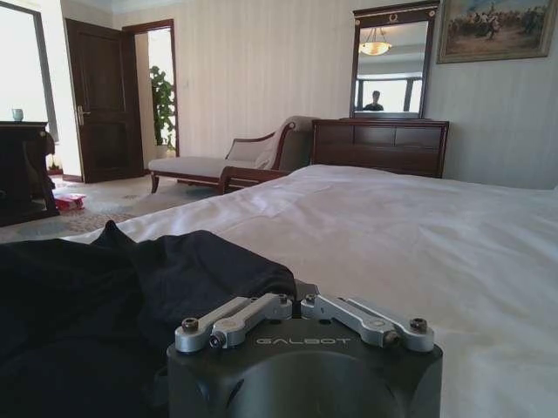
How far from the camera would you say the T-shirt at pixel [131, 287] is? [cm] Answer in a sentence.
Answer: That's 37 cm.
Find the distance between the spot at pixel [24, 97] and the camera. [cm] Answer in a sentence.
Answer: I'd say 409 cm.
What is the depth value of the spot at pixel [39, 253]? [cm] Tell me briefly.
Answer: 36 cm or so.
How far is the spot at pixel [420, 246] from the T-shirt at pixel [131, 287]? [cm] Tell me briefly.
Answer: Best guess: 49 cm.
